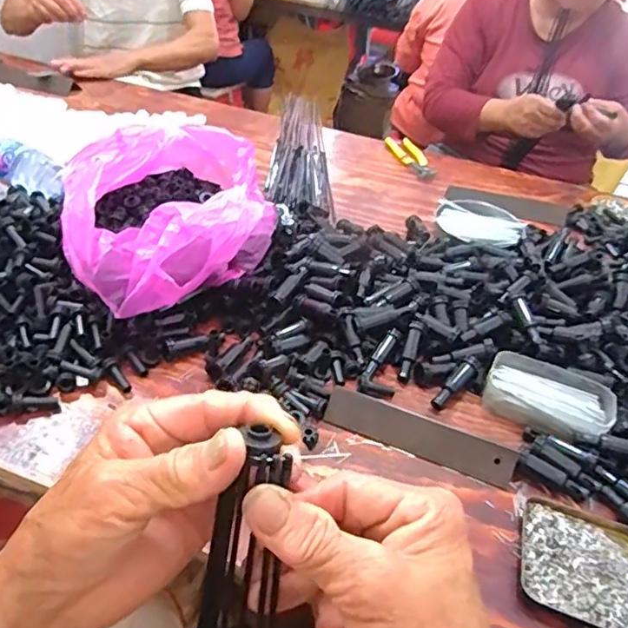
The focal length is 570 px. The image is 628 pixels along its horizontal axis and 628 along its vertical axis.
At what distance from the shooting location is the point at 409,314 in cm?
62.3

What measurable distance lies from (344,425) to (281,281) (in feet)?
0.615

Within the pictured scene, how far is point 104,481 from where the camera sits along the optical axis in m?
0.222

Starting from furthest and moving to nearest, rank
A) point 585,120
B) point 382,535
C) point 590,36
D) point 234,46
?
point 234,46 → point 590,36 → point 585,120 → point 382,535

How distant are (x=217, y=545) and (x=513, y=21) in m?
1.274

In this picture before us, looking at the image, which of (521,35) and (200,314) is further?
(521,35)

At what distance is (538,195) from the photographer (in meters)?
1.012

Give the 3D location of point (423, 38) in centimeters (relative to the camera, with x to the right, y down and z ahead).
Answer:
(30.5, -76.6, 157.3)

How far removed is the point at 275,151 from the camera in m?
1.004

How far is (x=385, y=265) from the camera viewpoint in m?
0.712

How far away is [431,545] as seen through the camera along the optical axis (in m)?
0.226

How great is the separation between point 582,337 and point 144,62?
1.102 meters

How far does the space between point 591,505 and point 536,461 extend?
0.059m

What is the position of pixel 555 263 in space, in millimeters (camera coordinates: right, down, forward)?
(311, -65, 735)

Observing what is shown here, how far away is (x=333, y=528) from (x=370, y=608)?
0.033m

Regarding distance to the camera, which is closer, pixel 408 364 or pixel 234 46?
pixel 408 364

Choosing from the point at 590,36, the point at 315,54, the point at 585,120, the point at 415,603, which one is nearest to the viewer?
the point at 415,603

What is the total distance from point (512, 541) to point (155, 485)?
349 millimetres

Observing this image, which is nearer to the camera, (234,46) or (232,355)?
(232,355)

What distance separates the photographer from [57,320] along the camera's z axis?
567 millimetres

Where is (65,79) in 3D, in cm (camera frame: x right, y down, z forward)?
(-51.7, -48.8, 117.0)

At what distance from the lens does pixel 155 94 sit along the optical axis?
121.2 centimetres

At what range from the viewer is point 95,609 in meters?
0.239
